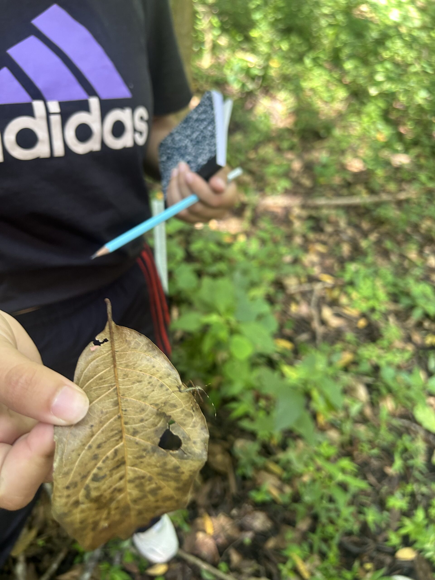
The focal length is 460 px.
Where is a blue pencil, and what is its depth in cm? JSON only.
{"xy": [154, 221], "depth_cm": 42.6}
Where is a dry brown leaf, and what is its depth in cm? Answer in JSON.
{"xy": [127, 441], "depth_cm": 26.5}
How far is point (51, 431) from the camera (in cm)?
26.3
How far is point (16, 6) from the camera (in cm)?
37.3
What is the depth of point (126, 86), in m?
0.436
